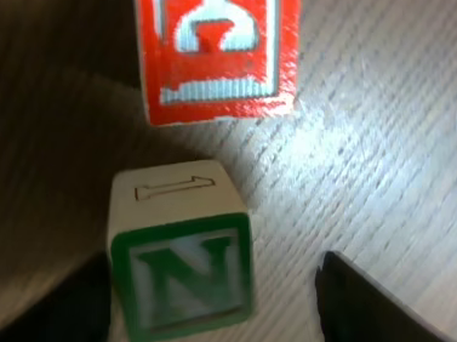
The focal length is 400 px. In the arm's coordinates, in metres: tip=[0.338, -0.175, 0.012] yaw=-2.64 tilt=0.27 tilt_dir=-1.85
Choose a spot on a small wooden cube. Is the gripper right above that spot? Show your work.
Small wooden cube: pixel (180, 235)
Where the gripper would land: (207, 274)
Offset right in the image ~ -0.008 m
Offset up in the image ~ 0.017 m
Image right, in the arm's axes = (cos(yaw), sin(yaw)) = (cos(-2.64), sin(-2.64)) = (-0.877, -0.481)
Image up, in the arm's axes = (-sin(yaw), cos(yaw)) = (0.481, -0.877)
Move = offset right * image right + offset up * image up = -0.008 * (-0.877, -0.481) + 0.017 * (0.481, -0.877) = (0.015, -0.011) m
New position = tip + move = (0.338, -0.175) + (0.015, -0.011) = (0.353, -0.186) m
Length of the move = sqrt(0.015**2 + (-0.011)**2) = 0.019 m
Lined up (within 0.02 m)? 0.019 < 0.02, so yes
